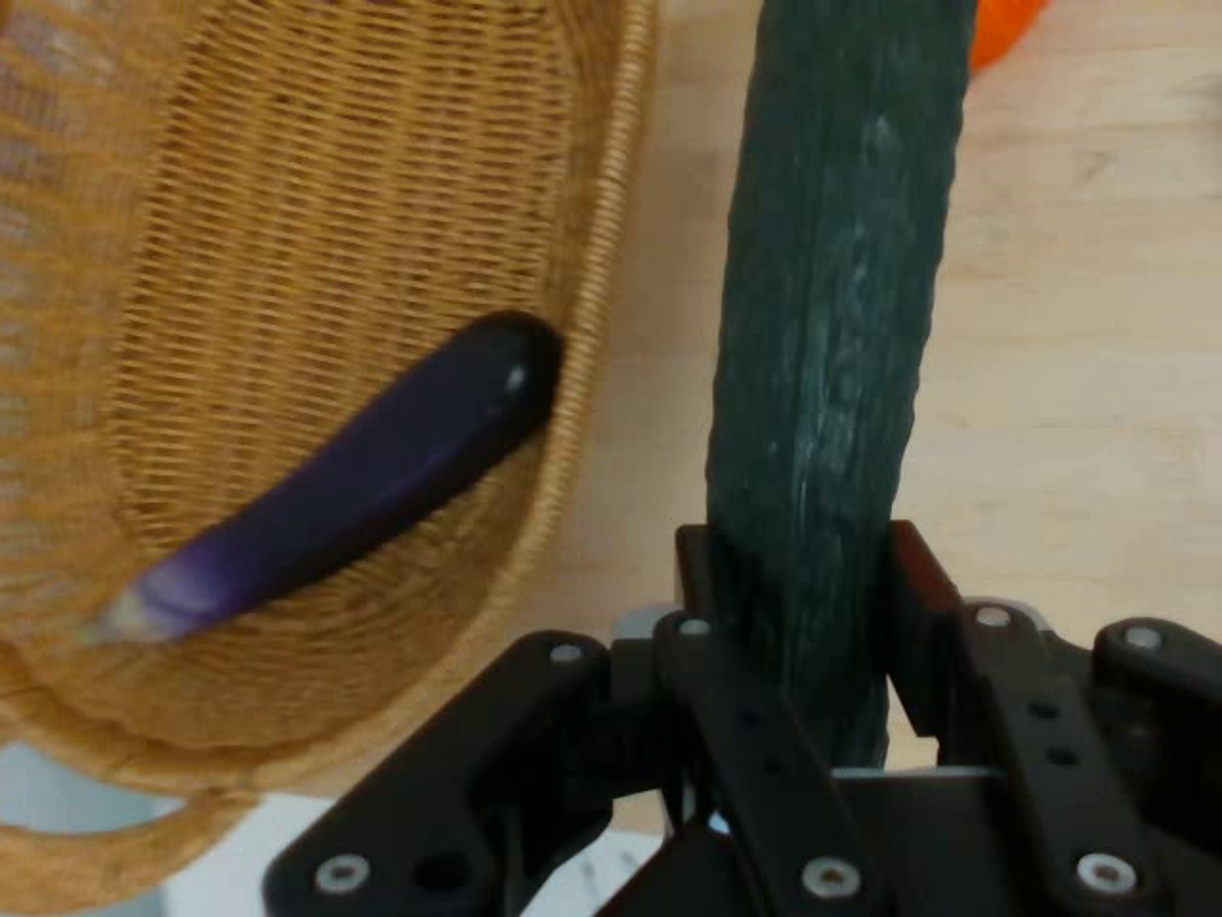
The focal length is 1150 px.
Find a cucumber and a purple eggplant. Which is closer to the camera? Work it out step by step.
Cucumber: at (829, 362), depth: about 17.5 cm
Purple eggplant: at (356, 476), depth: about 38.4 cm
Compare the depths: 17.5 < 38.4
Closer: cucumber
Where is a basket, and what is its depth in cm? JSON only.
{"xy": [285, 232], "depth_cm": 44.3}
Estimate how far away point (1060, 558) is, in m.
0.365
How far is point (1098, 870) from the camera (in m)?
0.094
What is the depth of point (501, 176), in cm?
42.1
